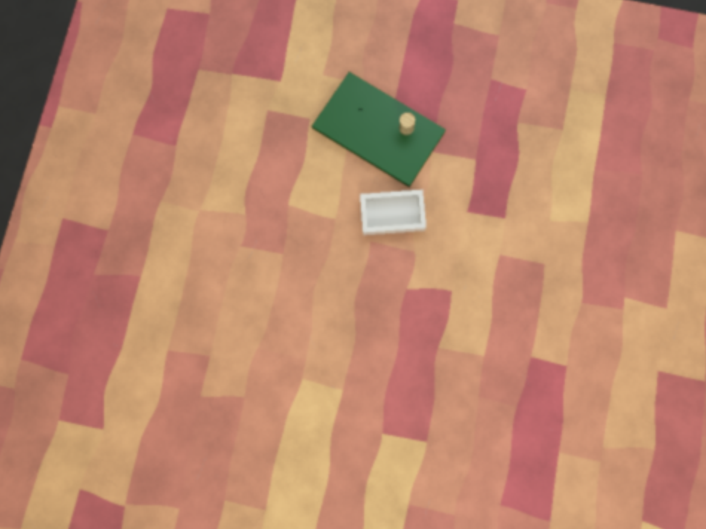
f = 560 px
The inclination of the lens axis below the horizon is 79°.
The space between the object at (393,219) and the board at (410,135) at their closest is 0.8 cm.
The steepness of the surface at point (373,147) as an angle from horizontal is 0°.
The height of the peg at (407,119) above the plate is 2.3 cm.
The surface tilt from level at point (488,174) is 0°.
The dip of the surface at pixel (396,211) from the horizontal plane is 0°.
